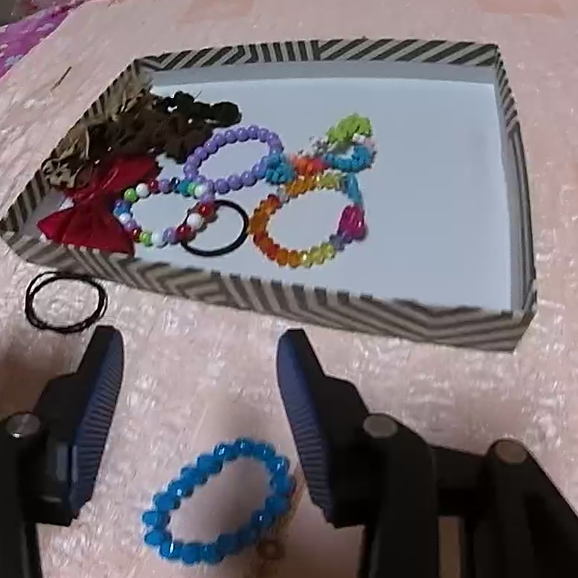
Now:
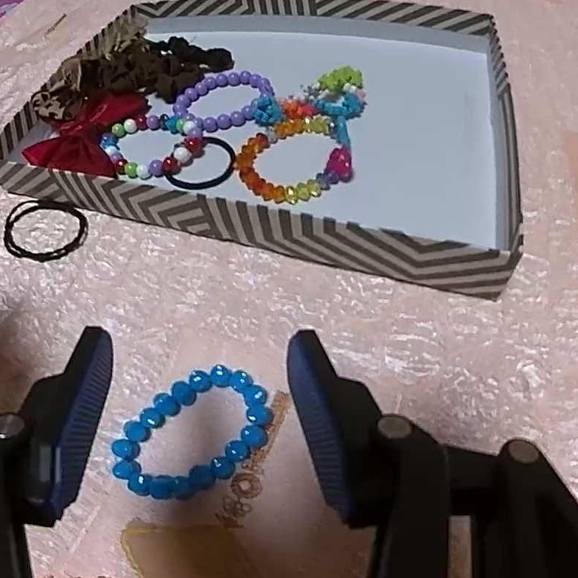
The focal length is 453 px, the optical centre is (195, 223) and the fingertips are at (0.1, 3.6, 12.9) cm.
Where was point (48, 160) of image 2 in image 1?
[62, 232]
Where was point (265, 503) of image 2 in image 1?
[290, 565]
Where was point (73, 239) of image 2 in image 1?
[93, 311]
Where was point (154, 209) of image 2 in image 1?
[171, 282]
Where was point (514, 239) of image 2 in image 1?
[527, 296]
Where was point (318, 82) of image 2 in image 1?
[327, 135]
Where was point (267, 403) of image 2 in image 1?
[289, 472]
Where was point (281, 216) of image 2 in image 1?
[296, 290]
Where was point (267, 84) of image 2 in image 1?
[276, 139]
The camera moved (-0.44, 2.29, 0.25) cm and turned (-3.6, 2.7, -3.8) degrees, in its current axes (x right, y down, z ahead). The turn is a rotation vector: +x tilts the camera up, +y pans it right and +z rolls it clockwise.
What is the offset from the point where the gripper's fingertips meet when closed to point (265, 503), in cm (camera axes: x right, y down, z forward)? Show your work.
Same point in image 1: (290, 565)
Lens distortion: too large to triangulate
Estimated depth ≈ 15.0 cm
Right of the camera ≈ 2.7 cm
Down from the camera ≈ 10.9 cm
Offset = (right, down, depth) − fingertips = (2.7, 10.9, 15.0) − (0.1, 3.6, 12.9) = (2.6, 7.3, 2.1) cm
Would the fingertips close on that exact spot? no
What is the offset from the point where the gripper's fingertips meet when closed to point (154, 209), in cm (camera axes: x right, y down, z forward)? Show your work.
Same point in image 1: (171, 282)
Lens distortion: small
Without the rotation = (171, 282) rotated by (3.6, -2.7, 3.8) degrees = (147, 251)
Shift in y = 251 − 209 = 42 px
Pixels from centre = 251 − 223 = 28 px
Depth = (focal length × move down − pixels from centre × move ahead) / shift = (453 × 2.29 − 28 × 0.25) / 42 = (1037.37 − 7) / 42 = 1030.37 / 42 = 24.5 cm
Right of the camera = (x − centre x) × depth / focal length = (154 − 195) × 24.5 / 453 = -2.2 cm
Down from the camera = (y − centre y) × depth / focal length = (209 − 223) × 24.5 / 453 = -0.8 cm
Offset = (right, down, depth) − fingertips = (-2.2, -0.8, 24.5) − (0.1, 3.6, 12.9) = (-2.3, -4.4, 11.6) cm
Would the fingertips close on that exact spot? no
